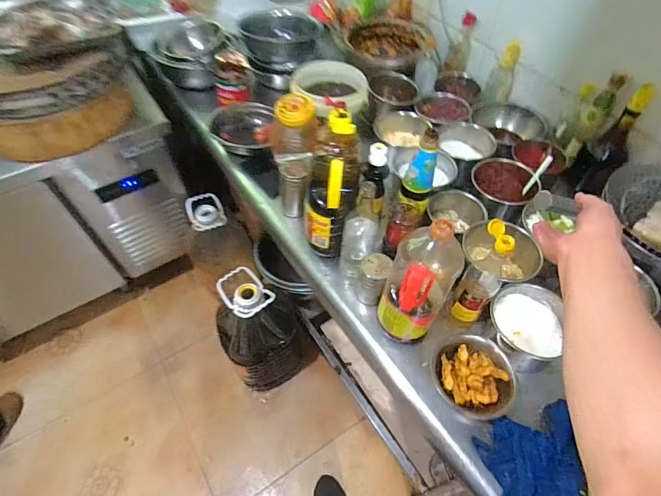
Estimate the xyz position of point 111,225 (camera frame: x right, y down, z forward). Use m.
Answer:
(-0.750, -0.078, 1.309)

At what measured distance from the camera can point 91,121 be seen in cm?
101.8

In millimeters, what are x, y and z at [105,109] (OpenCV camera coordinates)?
(-605, -372, 1024)

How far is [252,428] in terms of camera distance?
134.0 centimetres

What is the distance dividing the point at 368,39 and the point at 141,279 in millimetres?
1248

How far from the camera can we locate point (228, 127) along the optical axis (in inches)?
43.02

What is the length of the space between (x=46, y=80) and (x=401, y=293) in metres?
0.966

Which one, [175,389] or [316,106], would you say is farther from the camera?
[175,389]

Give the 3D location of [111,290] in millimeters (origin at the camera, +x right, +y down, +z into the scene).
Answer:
(-890, 171, 1549)

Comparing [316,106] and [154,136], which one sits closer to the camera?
[316,106]

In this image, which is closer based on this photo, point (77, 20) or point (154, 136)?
point (77, 20)

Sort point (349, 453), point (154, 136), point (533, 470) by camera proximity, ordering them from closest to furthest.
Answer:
point (533, 470)
point (154, 136)
point (349, 453)

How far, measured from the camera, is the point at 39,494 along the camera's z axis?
1.232 meters

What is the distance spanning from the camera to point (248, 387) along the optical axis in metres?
1.405

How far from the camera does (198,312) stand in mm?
1524

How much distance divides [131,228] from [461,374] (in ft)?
3.946

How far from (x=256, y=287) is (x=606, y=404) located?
0.947m

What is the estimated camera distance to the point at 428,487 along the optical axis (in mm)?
1111

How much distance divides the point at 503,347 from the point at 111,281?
143.8cm

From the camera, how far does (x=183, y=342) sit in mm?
1500

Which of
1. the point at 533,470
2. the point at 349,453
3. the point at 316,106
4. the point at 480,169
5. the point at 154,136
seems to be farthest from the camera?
the point at 349,453

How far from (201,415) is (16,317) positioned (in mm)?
795

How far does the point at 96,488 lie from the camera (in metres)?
1.241
